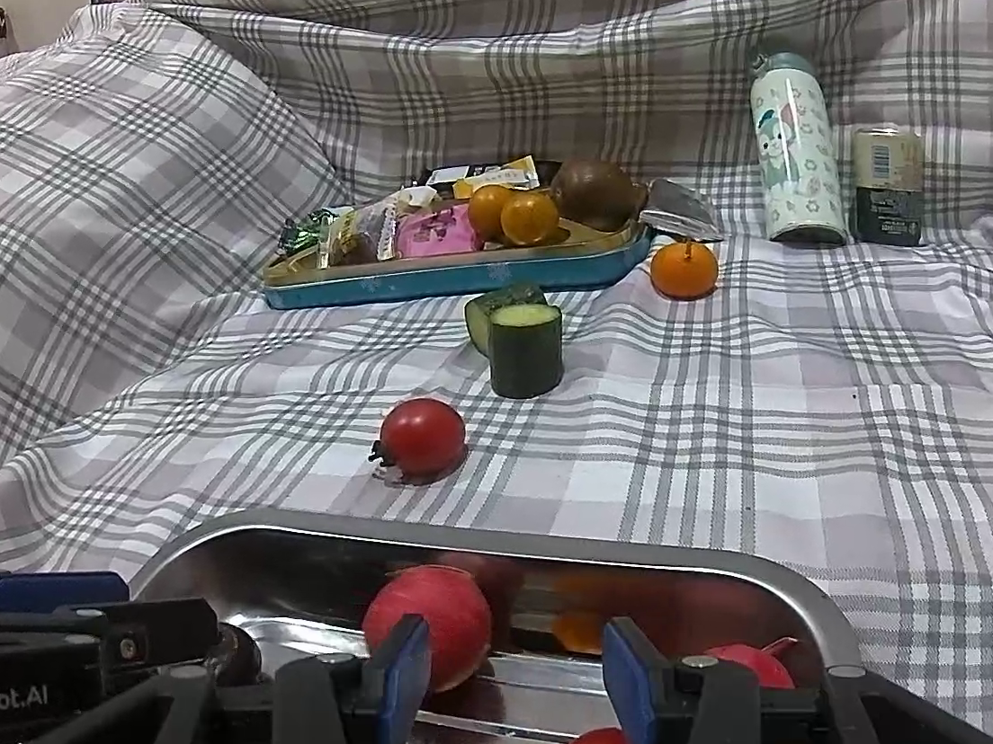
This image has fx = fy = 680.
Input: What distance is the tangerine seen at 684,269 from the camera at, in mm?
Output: 391 mm
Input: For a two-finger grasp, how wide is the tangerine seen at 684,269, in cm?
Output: 4.4 cm
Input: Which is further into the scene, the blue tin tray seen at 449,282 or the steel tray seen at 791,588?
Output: The blue tin tray
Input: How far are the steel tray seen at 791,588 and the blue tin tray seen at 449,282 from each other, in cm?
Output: 33.5 cm
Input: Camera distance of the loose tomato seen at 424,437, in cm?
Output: 27.6 cm
